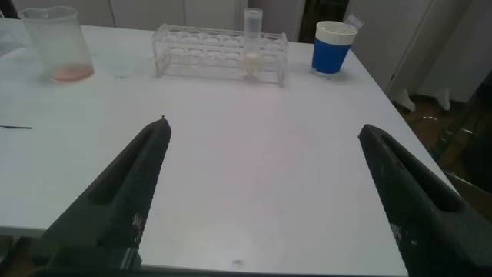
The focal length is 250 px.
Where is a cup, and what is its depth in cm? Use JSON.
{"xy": [335, 33], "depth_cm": 44.8}
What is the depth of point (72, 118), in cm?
35.9
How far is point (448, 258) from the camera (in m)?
0.062
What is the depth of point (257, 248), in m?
0.233
